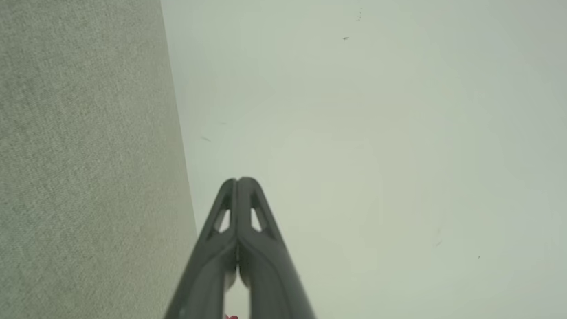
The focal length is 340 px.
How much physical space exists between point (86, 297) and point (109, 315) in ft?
0.140

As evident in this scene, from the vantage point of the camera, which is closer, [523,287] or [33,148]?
[33,148]

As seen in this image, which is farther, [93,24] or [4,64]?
[93,24]

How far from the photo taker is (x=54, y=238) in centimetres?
17.7

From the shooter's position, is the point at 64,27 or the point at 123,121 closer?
the point at 64,27

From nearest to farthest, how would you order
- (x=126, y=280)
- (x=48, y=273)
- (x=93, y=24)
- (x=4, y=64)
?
(x=4, y=64), (x=48, y=273), (x=93, y=24), (x=126, y=280)

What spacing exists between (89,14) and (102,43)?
0.90 inches

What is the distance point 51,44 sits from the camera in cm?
17.9

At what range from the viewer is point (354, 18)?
501 mm

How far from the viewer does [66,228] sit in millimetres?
189

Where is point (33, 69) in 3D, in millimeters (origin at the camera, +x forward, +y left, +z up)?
(164, 135, 50)

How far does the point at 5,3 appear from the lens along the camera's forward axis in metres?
0.144

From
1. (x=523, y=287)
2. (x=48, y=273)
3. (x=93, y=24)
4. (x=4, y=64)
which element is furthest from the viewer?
(x=523, y=287)

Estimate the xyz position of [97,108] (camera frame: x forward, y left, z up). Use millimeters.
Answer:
(228, 135, 38)

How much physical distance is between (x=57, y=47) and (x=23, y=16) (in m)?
0.028

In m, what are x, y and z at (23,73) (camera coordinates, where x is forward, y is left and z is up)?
(0.156, 0.134, 0.045)

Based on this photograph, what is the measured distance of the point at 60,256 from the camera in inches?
7.18

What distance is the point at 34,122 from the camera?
0.535 ft

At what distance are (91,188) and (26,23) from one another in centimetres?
10.9

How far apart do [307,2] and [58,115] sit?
15.65 inches

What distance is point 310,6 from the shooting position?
1.611ft

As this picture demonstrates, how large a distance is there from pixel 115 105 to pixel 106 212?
0.087 metres

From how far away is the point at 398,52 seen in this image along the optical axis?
1.723ft
